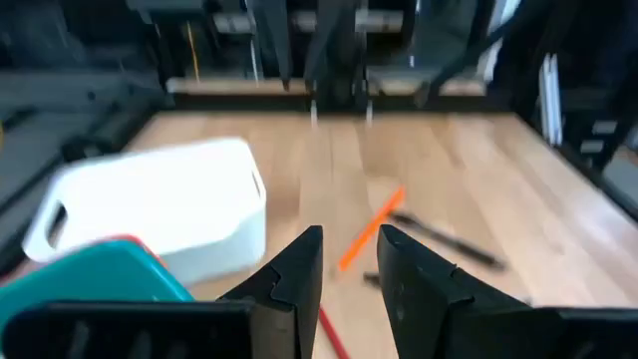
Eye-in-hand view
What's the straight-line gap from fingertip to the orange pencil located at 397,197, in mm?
336 millimeters

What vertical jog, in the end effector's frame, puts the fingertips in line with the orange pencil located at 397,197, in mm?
111 millimeters down

